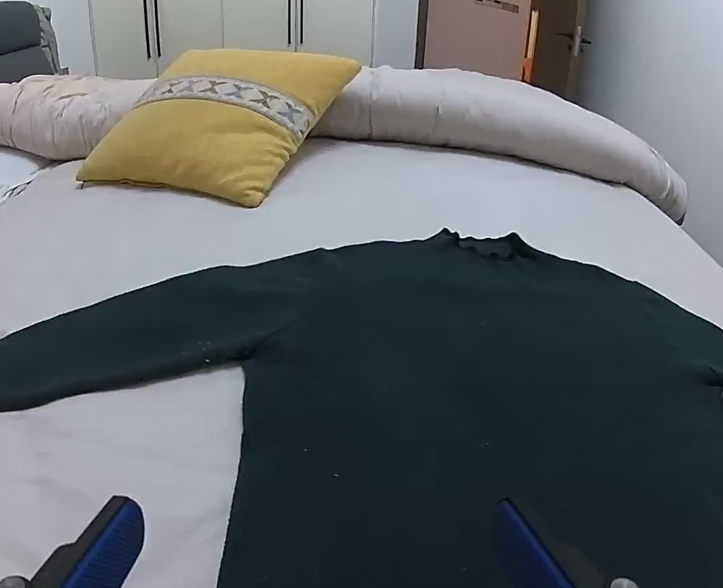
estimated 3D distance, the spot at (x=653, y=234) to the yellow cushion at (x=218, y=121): 76 cm
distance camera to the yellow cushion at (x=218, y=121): 60 cm
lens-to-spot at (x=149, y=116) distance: 63 cm
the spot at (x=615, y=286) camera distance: 44 cm
